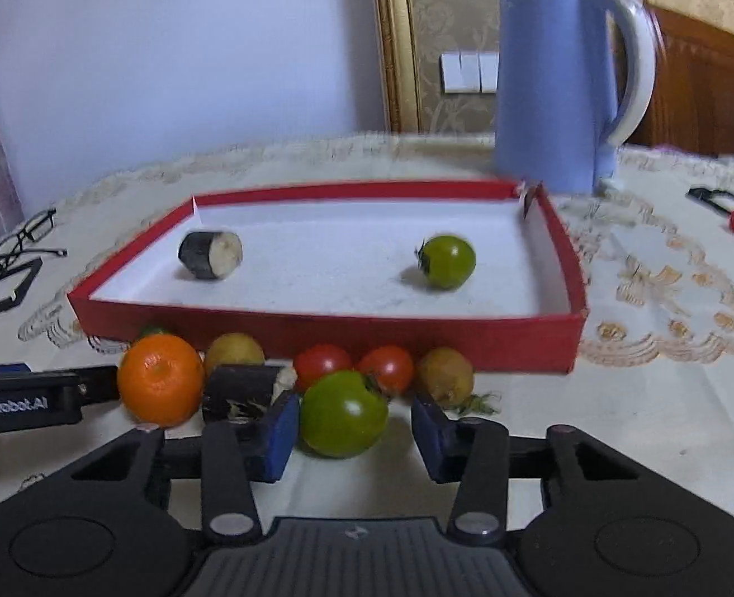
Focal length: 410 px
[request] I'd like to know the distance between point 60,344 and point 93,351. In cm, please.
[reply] It's about 4.0cm.
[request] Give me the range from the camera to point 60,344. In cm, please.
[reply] That's 24.5cm.
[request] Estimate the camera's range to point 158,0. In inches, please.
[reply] It's roughly 30.5in from the lens.
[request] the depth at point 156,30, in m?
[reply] Close to 0.818m.
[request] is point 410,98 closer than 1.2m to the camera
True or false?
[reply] true
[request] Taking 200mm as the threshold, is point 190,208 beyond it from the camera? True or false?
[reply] true
